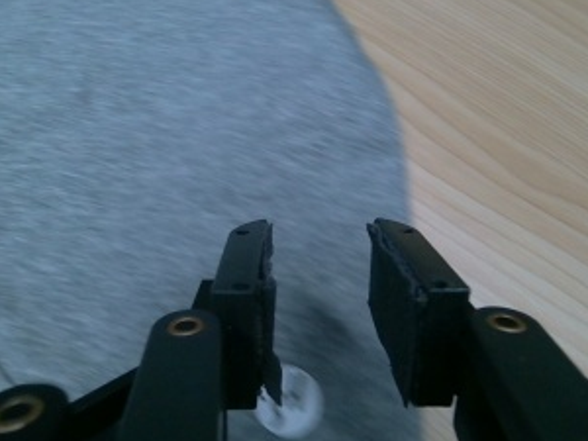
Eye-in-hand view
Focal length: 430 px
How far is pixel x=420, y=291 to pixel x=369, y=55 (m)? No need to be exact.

Approximately 0.14 meters

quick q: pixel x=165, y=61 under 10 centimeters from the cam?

No

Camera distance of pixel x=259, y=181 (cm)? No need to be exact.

Approximately 14 centimeters

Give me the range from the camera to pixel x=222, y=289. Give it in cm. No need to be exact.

Approximately 7 centimeters

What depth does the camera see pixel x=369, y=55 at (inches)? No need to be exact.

Approximately 7 inches

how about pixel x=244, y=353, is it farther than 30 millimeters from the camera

Yes

